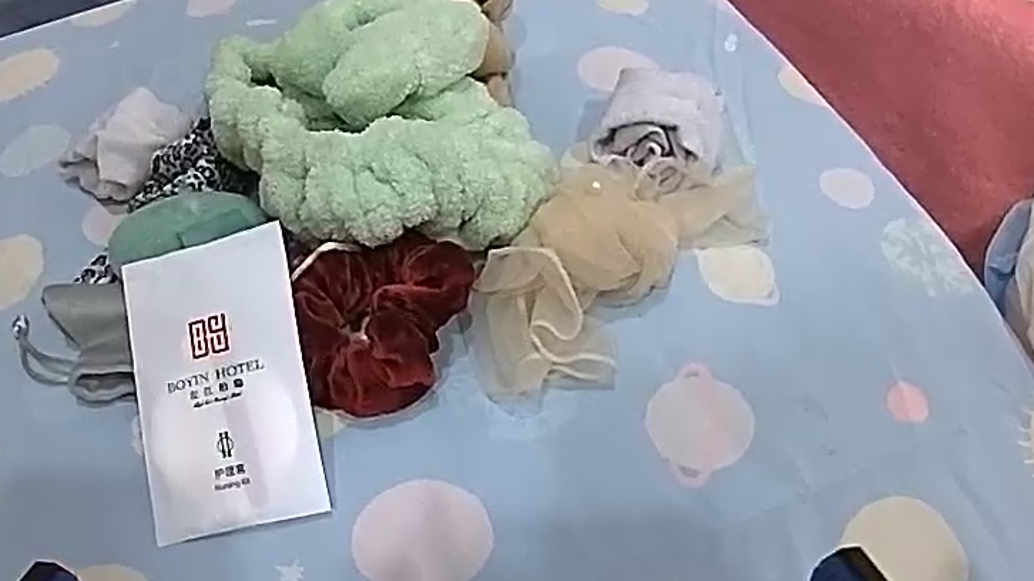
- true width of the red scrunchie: 61 mm
